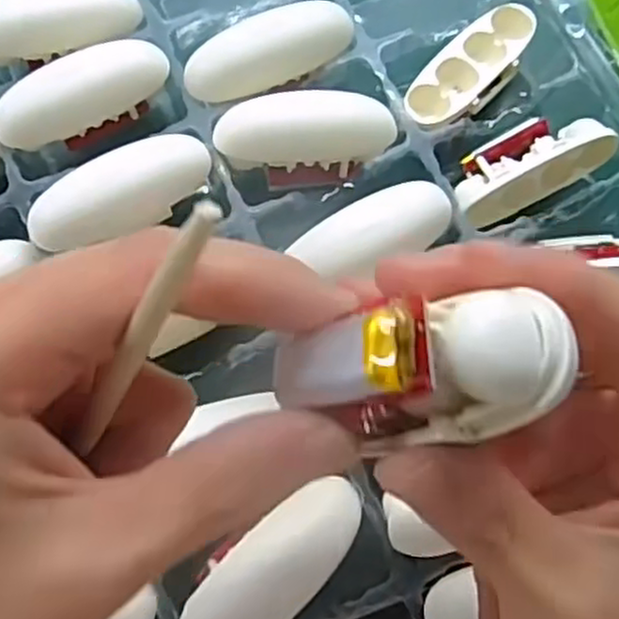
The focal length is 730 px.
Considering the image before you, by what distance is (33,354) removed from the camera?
0.390 ft

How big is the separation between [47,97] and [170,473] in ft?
0.61

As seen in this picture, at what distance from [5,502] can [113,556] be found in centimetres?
1.9

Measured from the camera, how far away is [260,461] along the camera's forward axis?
0.13 metres

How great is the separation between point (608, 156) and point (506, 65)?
5.2cm

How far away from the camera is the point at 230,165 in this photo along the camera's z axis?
0.888ft

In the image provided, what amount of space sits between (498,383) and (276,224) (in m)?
0.16

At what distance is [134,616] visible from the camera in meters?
0.25

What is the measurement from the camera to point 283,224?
10.41 inches

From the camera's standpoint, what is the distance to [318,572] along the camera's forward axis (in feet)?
0.78

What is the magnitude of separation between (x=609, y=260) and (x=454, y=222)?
0.06 m

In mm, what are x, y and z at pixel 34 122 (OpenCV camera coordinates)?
(-102, -70, 265)

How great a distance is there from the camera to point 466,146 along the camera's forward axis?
27.7 cm

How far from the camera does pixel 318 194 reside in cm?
27.5

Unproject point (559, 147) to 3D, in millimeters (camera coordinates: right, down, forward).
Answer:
(92, -60, 261)

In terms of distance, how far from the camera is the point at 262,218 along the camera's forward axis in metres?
0.26

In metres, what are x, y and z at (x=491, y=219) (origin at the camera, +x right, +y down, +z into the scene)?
(0.069, -0.035, 0.274)
